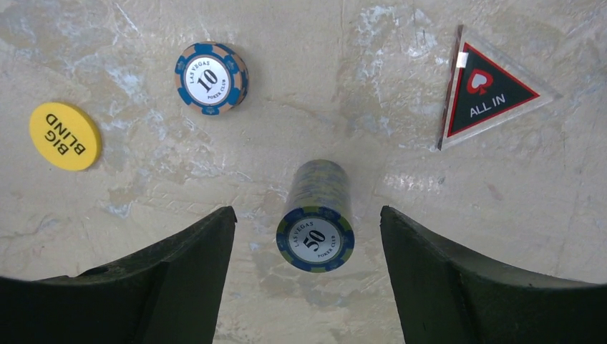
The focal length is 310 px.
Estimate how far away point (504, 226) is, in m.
0.213
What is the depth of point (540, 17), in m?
0.167
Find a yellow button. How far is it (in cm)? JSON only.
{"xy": [64, 132], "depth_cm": 21.7}
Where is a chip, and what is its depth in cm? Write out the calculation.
Position in the image: (211, 74)
Edge pixels: (180, 94), (241, 59)
Span in the image = √((241 - 180)² + (94 - 59)²) = 70 px
True span ≈ 4.2 cm
Distance from the camera = focal length · true span / span in the image = 310 · 4.2 / 70 = 18.6 cm
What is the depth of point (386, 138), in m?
0.200
